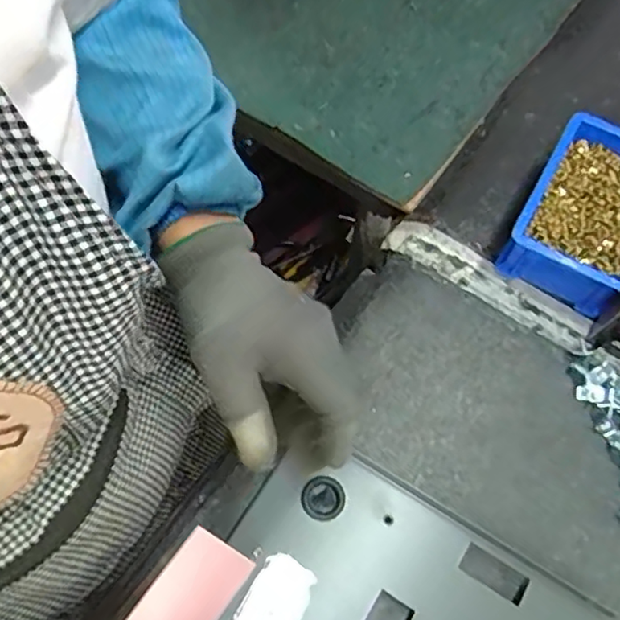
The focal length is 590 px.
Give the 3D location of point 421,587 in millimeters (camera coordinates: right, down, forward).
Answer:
(74, 184, 381)

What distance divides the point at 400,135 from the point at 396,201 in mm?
69

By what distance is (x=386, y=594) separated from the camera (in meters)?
0.385

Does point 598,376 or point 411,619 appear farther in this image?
point 598,376

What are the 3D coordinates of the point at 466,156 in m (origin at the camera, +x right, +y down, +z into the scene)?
(0.142, -0.138, 0.551)

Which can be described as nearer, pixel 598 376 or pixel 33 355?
pixel 33 355

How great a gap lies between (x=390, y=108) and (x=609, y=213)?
213 mm

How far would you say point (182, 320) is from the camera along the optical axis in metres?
0.328

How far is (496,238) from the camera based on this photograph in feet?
1.682

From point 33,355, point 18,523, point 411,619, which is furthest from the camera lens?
point 411,619

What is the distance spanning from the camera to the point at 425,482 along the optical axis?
0.423 meters

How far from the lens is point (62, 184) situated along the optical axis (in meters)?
0.168

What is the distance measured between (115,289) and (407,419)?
0.979 feet

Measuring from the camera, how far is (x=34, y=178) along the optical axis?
0.544 ft

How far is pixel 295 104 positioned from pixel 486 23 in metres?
0.209

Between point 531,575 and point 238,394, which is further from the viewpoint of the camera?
point 531,575

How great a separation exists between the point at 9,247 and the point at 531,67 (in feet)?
1.894

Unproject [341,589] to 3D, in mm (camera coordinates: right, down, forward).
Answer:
(21, 184, 375)

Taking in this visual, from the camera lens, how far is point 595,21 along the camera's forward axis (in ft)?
2.089

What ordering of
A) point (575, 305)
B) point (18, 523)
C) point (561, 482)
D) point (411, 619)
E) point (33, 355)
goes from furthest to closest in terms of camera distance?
1. point (575, 305)
2. point (561, 482)
3. point (411, 619)
4. point (18, 523)
5. point (33, 355)

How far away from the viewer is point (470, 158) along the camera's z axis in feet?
1.804

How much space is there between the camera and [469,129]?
22.22 inches

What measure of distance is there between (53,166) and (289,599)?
31.5cm
